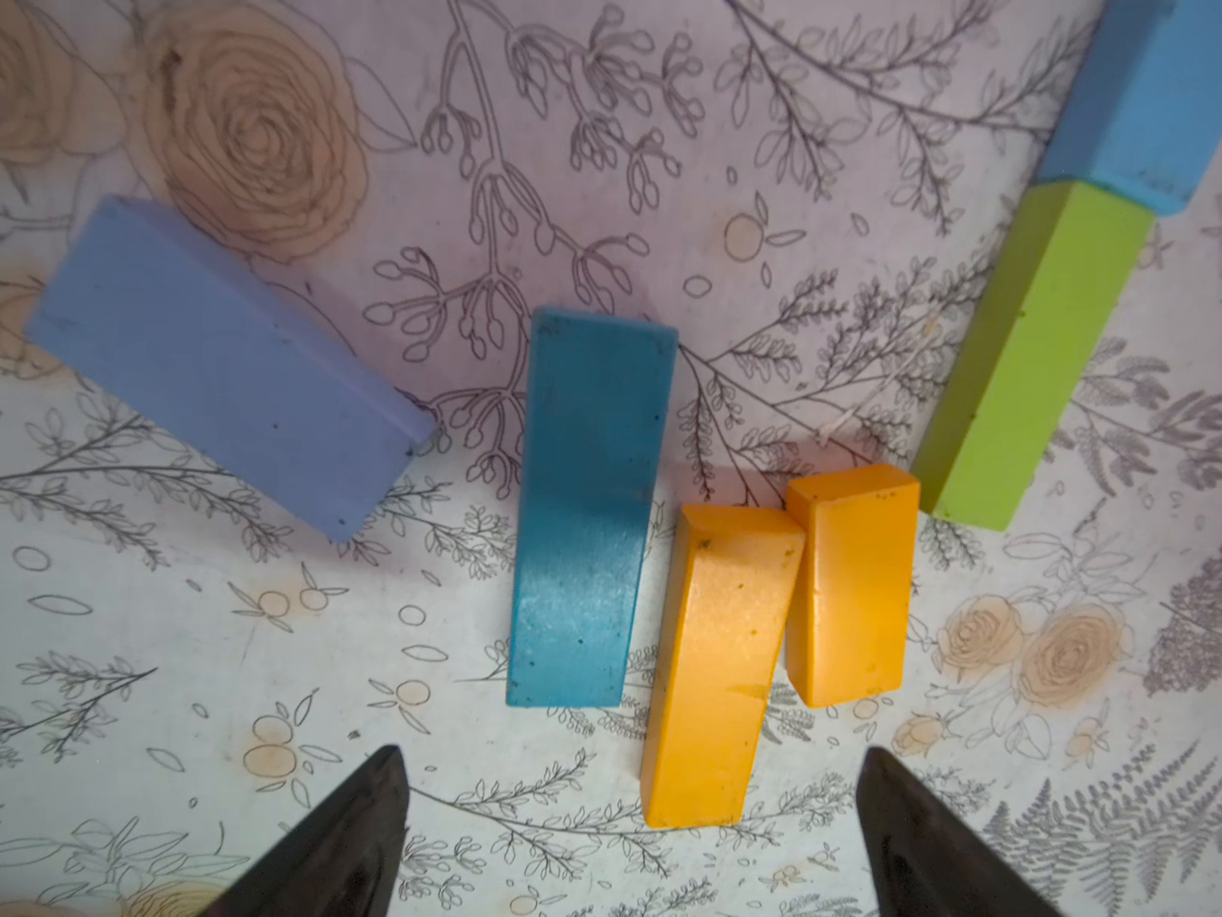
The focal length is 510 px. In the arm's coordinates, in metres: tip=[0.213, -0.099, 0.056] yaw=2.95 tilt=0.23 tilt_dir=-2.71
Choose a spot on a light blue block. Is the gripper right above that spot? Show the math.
Light blue block: pixel (1162, 81)
Spot straight below the gripper: (613, 653)
Offset right in the picture ≈ 0.113 m
Offset up in the picture ≈ 0.115 m
Picture right, in the arm's axes = (cos(yaw), sin(yaw)) = (cos(2.95), sin(2.95)) = (-0.982, 0.190)
Picture up, in the arm's axes = (-sin(yaw), cos(yaw)) = (-0.190, -0.982)
Move = offset right * picture right + offset up * picture up = 0.113 * (-0.982, 0.190) + 0.115 * (-0.190, -0.982) = (-0.133, -0.091) m
New position = tip + move = (0.213, -0.099) + (-0.133, -0.091) = (0.080, -0.190) m
Distance to move = sqrt((-0.133)^2 + (-0.091)^2) = 0.161 m
Lined up (within 0.02 m)? 0.161 >= 0.02, so no
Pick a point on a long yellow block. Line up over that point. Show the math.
Long yellow block: pixel (740, 549)
Spot straight below the gripper: (613, 653)
Offset right in the picture ≈ 0.031 m
Offset up in the picture ≈ 0.024 m
Picture right, in the arm's axes = (cos(yaw), sin(yaw)) = (cos(2.95), sin(2.95)) = (-0.982, 0.190)
Picture up, in the arm's axes = (-sin(yaw), cos(yaw)) = (-0.190, -0.982)
Move = offset right * picture right + offset up * picture up = 0.031 * (-0.982, 0.190) + 0.024 * (-0.190, -0.982) = (-0.035, -0.018) m
New position = tip + move = (0.213, -0.099) + (-0.035, -0.018) = (0.178, -0.117) m
Distance to move = sqrt((-0.035)^2 + (-0.018)^2) = 0.039 m
Lined up before the move (within 0.02 m)? 0.039 >= 0.02, so no
